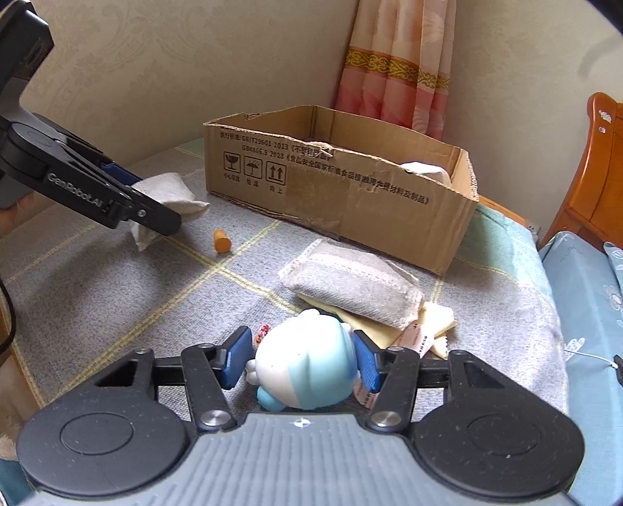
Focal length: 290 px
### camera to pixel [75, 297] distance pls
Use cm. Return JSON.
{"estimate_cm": 16.9}

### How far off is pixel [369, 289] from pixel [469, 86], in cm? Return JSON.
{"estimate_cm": 119.4}

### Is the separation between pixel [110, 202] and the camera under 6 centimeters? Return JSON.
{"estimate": false}

